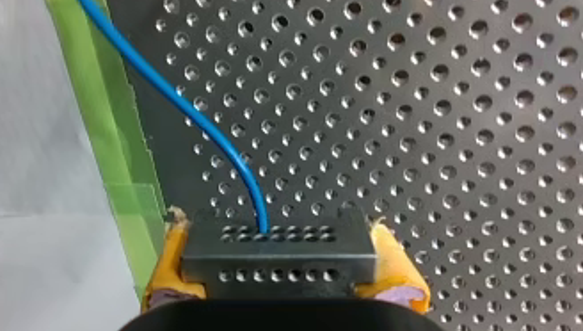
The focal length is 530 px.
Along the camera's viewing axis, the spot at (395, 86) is 11.7 inches out.
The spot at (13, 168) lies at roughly 15.5 inches from the camera.
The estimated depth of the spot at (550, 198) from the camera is 12.1 inches.
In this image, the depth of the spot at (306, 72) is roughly 12.0 inches.
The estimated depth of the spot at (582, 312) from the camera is 13.3 inches.
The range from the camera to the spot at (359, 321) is 3.2 inches.
